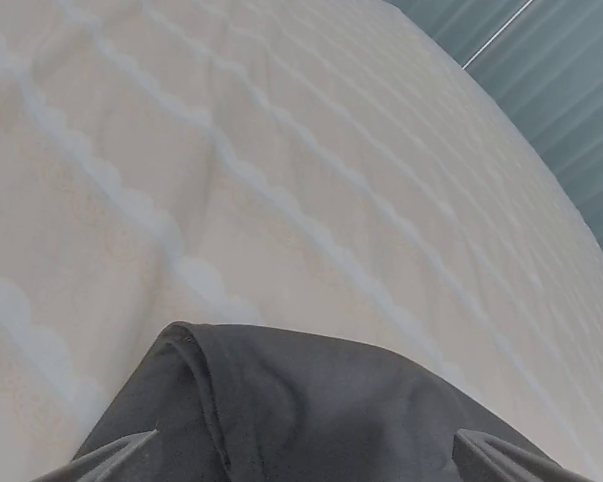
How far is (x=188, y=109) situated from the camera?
0.205 meters

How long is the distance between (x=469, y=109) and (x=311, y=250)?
610mm

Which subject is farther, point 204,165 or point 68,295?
point 204,165

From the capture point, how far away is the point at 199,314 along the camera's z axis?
0.139 meters

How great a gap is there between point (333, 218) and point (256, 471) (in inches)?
6.18

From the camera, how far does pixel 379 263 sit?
215mm

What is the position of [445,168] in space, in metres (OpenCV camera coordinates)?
(0.171, -0.089, 0.360)

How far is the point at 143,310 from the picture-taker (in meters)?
0.127

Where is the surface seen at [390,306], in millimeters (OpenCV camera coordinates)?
(58, 42, 200)

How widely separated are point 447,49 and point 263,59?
3.926 feet

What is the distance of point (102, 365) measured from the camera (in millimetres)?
108

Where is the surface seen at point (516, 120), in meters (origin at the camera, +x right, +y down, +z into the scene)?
(0.872, -0.518, 1.130)

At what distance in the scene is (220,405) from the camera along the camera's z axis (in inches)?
4.57

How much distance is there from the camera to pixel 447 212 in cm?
30.3

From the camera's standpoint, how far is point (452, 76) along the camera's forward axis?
0.710 metres

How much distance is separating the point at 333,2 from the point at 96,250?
662 millimetres

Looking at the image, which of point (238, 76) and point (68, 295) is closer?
point (68, 295)

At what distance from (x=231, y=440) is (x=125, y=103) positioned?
0.203m

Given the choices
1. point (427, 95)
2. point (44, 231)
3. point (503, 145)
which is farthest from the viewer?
point (503, 145)

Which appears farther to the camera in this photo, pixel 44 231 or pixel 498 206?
pixel 498 206

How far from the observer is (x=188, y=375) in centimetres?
11.7

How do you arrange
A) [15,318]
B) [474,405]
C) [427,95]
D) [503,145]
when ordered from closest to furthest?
[15,318] < [474,405] < [427,95] < [503,145]

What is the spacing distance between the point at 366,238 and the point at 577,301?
1.600 ft
